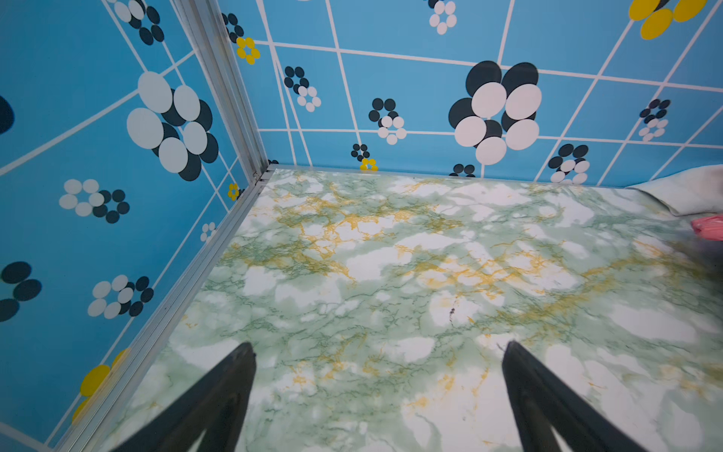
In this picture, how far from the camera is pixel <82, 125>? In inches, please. It's about 10.1 inches away.
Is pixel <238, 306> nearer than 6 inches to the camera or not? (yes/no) No
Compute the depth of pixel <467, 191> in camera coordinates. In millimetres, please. I'd estimate 456 millimetres.
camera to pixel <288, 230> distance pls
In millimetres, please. 394 millimetres.
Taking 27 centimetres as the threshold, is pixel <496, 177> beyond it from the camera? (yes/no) Yes
